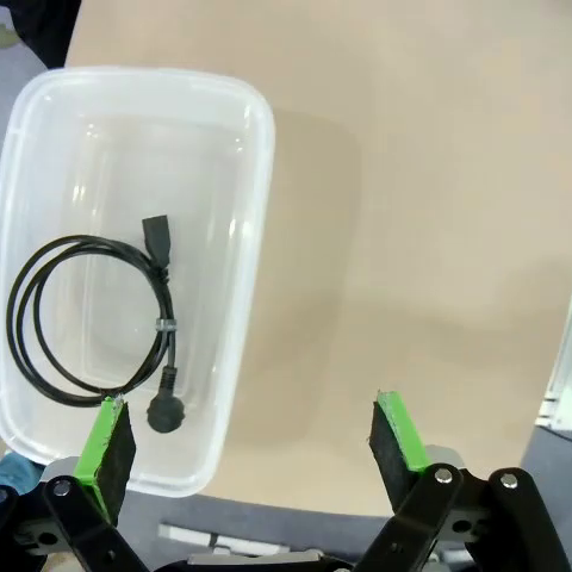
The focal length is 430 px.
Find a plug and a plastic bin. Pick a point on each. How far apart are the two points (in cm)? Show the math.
Plug: at (156, 225), depth ~ 37.1 cm
Plastic bin: at (112, 148), depth ~ 38.9 cm
Gap across the image ~ 9.6 cm
Depth gap = 38.9 - 37.1 = 1.8 cm
Total distance = sqrt(gap across the image**2 + depth gap**2) = sqrt(9.6**2 + 1.8**2) = 9.8 cm
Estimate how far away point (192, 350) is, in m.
0.422
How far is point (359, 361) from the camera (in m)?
0.426
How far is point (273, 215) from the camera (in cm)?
40.5
